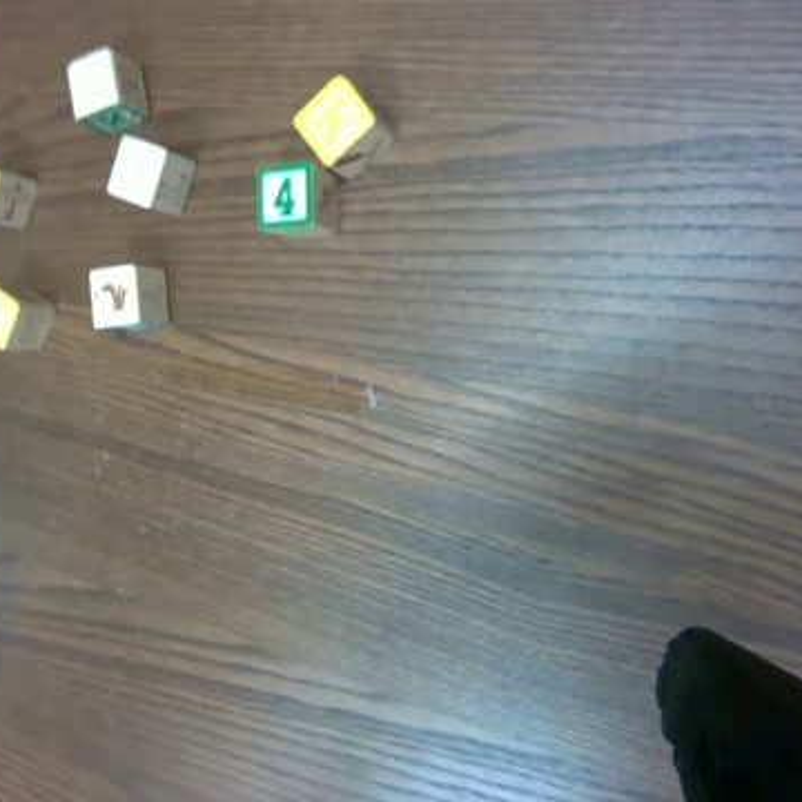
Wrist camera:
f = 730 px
Q: how far in front of the tool tip is the yellow cube at pixel (14, 315), along the approach
Answer in mm. No need to be exact.
A: 321 millimetres
Q: how far in front of the tool tip is the wooden cube at pixel (152, 177), along the approach
Answer in mm. No need to be exact.
A: 310 millimetres
Q: Is the yellow cube at pixel (14, 315) found on the right side of the jaws from the camera's view? True or false?
A: false
Q: The wooden cube at pixel (152, 177) is the target. How far do I shift sideways and vertically to align, in mm? No need to be exact.
A: left by 86 millimetres, up by 21 millimetres
